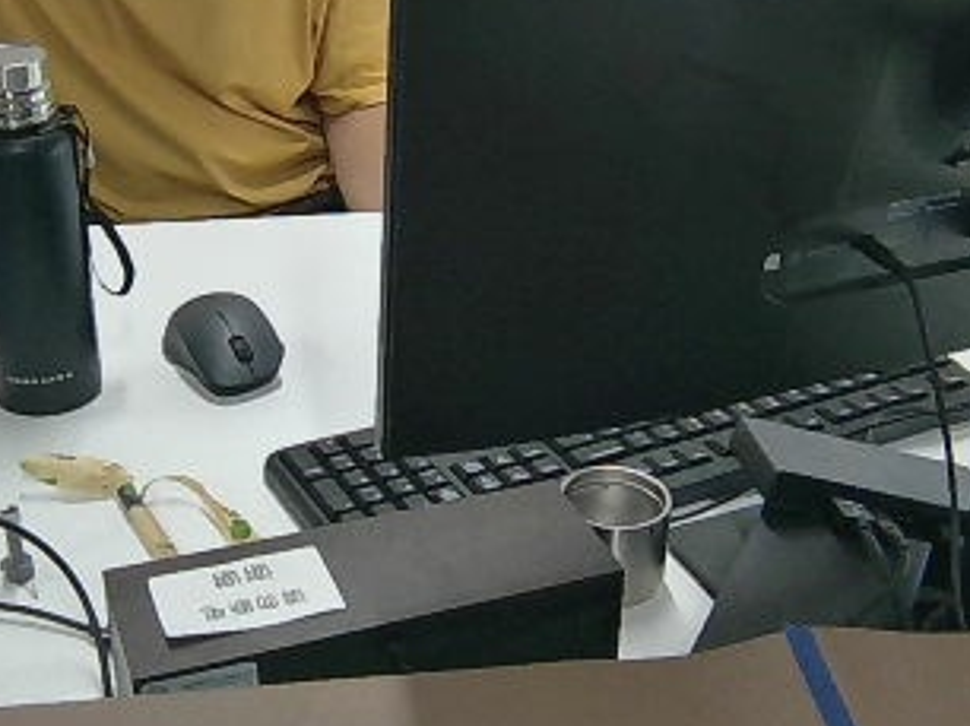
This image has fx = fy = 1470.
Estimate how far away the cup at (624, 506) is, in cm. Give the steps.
Actual span ≈ 6.5 cm
Edge pixels: (603, 466), (661, 575)
Span in the image = √((661 − 603)² + (575 − 466)²) = 123 px
Distance = focal length × actual span ÷ span in the image = 1470 × 6.5 ÷ 123 = 77.7 cm
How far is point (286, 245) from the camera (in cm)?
115.4
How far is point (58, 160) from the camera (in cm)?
86.4
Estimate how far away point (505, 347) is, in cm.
61.7
